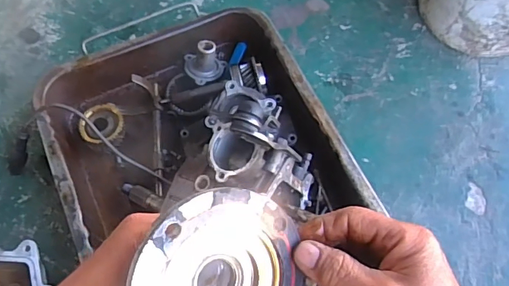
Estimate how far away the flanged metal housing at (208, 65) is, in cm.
84.1
